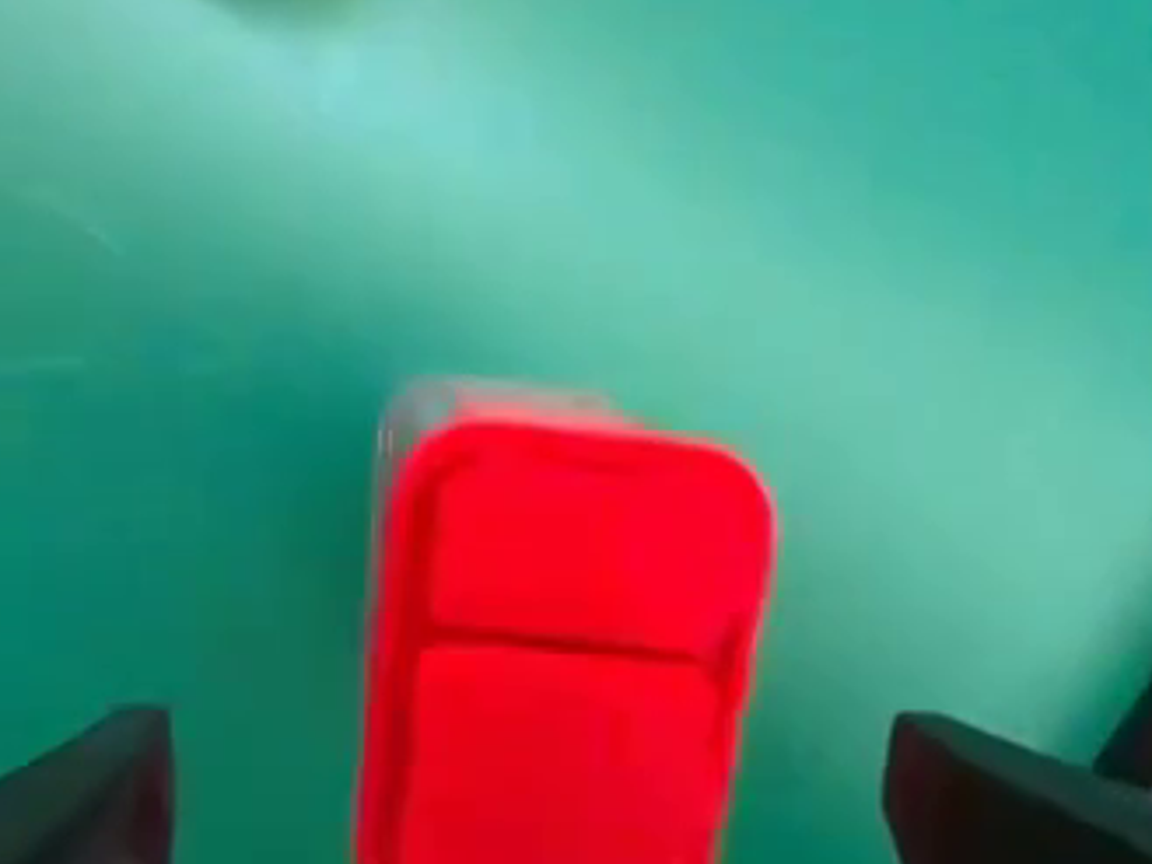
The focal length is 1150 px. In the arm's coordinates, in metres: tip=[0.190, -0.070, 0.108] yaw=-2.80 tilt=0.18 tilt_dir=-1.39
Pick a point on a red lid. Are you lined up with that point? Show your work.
Red lid: at (572, 575)
Where the gripper would land: (513, 669)
Gap right in the picture ≈ 0.006 m
Gap up in the picture ≈ 0.012 m
Picture right, in the arm's axes = (cos(yaw), sin(yaw)) = (cos(-2.80), sin(-2.80)) = (-0.942, -0.335)
Picture up, in the arm's axes = (-sin(yaw), cos(yaw)) = (0.335, -0.942)
Move = gap right · picture right + gap up · picture up = 0.006 · (-0.942, -0.335) + 0.012 · (0.335, -0.942) = (-0.002, -0.013) m
Goal = tip + move = (0.190, -0.070) + (-0.002, -0.013) = (0.188, -0.083) m
Length of the move = √((-0.002)² + (-0.013)²) = 0.013 m
Lined up (within 0.02 m)? 0.013 < 0.02, so yes
